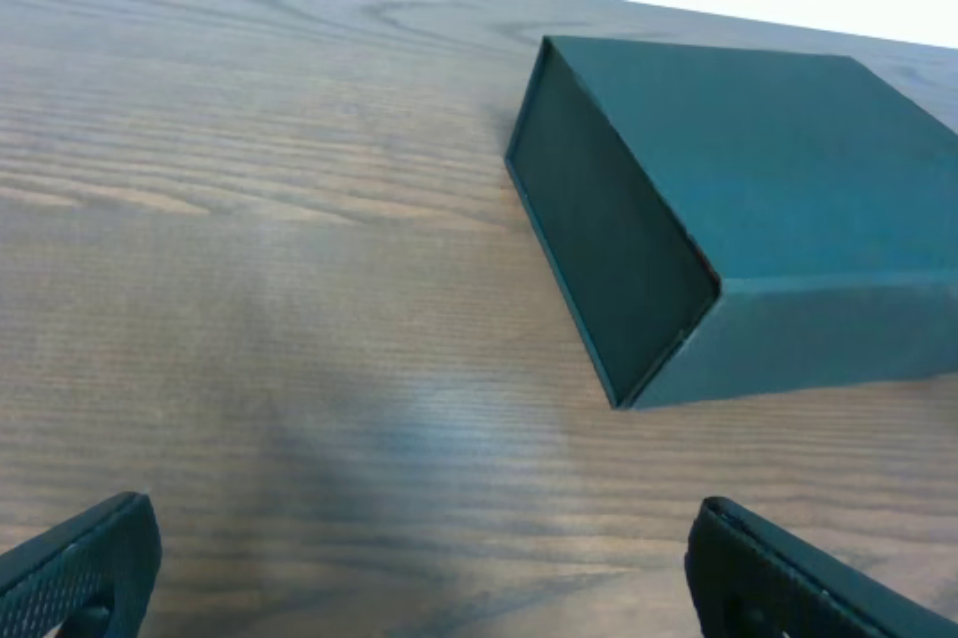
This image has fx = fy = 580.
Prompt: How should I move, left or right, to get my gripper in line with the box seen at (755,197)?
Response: right

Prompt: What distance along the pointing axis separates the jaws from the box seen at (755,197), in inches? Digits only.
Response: 6.2

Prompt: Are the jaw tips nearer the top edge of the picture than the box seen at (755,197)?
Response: no

